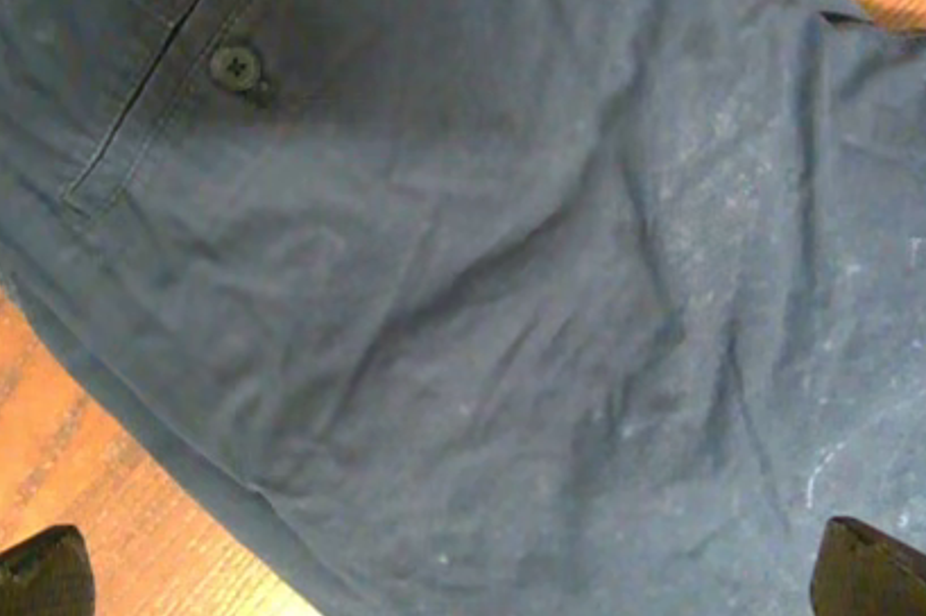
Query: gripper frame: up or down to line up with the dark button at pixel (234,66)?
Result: It's up in the gripper's frame.
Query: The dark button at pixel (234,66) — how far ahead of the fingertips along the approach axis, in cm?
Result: It's 17.4 centimeters.
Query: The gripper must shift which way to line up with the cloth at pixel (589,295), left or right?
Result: Easy: right.
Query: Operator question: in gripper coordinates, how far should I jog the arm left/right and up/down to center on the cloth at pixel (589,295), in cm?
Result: You'd move 4.7 centimeters to the right and 2.6 centimeters down.
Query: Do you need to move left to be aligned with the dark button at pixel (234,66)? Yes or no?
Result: Yes
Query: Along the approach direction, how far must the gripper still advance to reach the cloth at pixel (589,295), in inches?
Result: 6.2 inches more.
